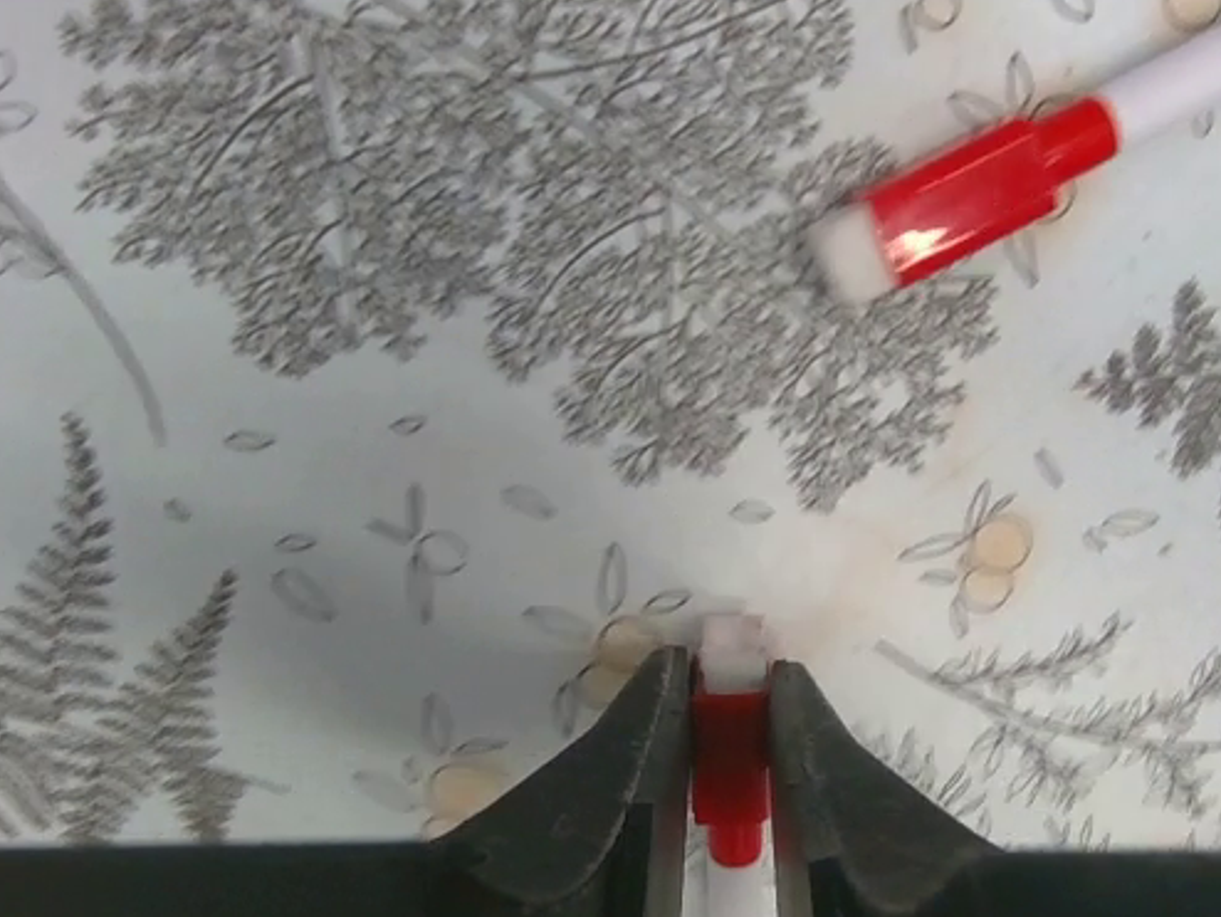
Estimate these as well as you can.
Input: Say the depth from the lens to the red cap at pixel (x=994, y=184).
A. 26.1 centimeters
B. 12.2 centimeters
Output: B
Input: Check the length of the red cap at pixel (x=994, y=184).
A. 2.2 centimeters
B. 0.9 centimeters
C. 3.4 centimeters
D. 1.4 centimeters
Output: C
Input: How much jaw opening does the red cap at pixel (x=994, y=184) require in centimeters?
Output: 1.2 centimeters.
